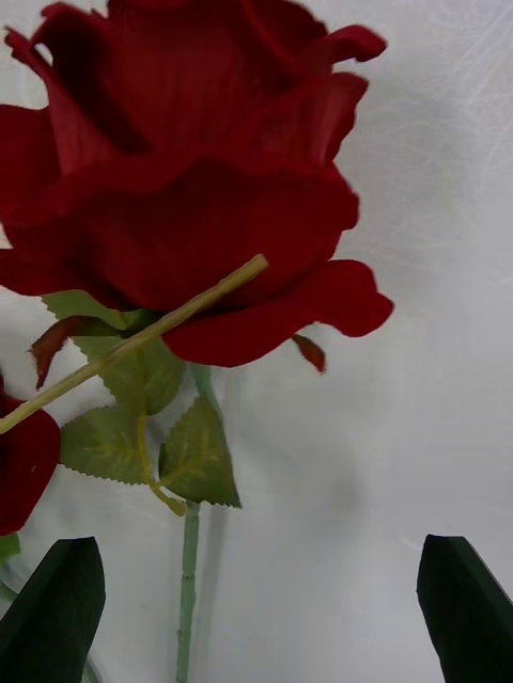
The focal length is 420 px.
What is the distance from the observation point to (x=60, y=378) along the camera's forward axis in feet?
0.51

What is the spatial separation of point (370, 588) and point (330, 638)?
3.4 cm

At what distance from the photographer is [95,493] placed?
0.17 meters

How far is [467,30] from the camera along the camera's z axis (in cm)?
10.4

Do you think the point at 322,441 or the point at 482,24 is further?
the point at 322,441

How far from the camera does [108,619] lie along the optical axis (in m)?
0.20

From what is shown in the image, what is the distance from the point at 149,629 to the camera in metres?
0.19

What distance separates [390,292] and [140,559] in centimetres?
15.0

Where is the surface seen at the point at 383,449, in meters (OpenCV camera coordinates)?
(0.046, 0.037, 0.145)

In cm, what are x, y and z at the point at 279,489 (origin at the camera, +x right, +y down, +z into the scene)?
(1.1, 5.5, 15.7)

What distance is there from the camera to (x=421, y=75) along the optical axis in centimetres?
10.8

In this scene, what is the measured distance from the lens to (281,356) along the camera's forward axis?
14.0cm

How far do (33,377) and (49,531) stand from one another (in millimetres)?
75

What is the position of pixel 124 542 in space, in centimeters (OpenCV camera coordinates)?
(-5.4, 8.5, 17.7)

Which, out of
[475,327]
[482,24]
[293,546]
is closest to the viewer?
[482,24]

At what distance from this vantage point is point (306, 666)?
0.609 ft

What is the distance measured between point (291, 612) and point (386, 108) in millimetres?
190

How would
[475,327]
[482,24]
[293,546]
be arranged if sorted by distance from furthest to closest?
[293,546]
[475,327]
[482,24]

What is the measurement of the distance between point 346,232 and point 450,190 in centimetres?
3.0

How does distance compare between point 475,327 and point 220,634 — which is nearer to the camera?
point 475,327

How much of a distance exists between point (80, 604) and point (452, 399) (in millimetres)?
119

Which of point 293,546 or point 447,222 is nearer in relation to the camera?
point 447,222

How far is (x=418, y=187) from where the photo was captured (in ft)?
0.38
